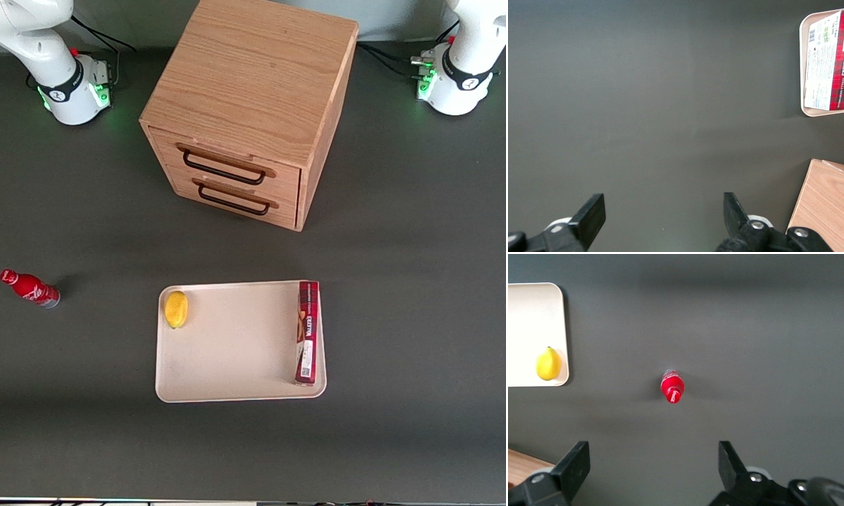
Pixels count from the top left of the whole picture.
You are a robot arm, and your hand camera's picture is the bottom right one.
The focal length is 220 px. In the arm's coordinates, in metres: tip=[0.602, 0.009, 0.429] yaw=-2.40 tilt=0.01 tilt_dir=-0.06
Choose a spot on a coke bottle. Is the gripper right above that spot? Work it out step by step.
Coke bottle: pixel (672, 387)
Going straight down, the gripper lands at: (664, 370)
Gap right in the picture ≈ 0.020 m
Gap up in the picture ≈ -0.013 m
Picture right, in the arm's axes = (cos(yaw), sin(yaw)) = (cos(-2.40), sin(-2.40)) = (-0.737, -0.675)
Picture up, in the arm's axes = (-sin(yaw), cos(yaw)) = (0.675, -0.737)
Move = gap right × picture right + gap up × picture up = 0.020 × (-0.737, -0.675) + (-0.013) × (0.675, -0.737) = (-0.024, -0.004) m
Target = tip + move = (0.602, 0.009) + (-0.024, -0.004) = (0.578, 0.005) m
Distance to move = √((-0.024)² + (-0.004)²) = 0.024 m
Lined up (within 0.02 m)? 0.024 ≥ 0.02, so no
